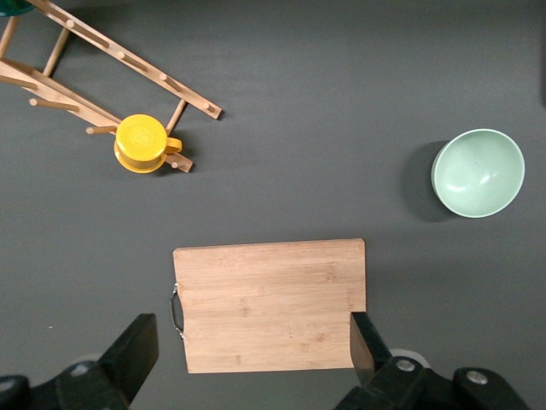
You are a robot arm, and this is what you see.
Distance from camera: which is greater, point column 153, row 336 or point column 403, row 170?
Answer:
Point column 403, row 170.
Distance from camera: which is greater, point column 329, row 293 or point column 178, row 141?
Answer:
Point column 329, row 293.
From this vantage point, how far off is point column 86, row 96 in meters? Roughly is fine.
Answer:
0.55 m.
Looking at this photo, what's the depth of point column 174, row 331 in meters? Roughly is fine.
Answer:
0.61 m.
the camera and point column 459, row 110 more than 0.3 m apart? (yes/no)
Answer:
Yes.
how far point column 403, row 170 from point column 153, row 336
Use meters. Roughly is fine.
Answer:
0.50 m.
Tell me the distance between point column 86, row 96 and point column 459, row 110. Use meters. Roughly is fine.
Answer:
0.62 m.
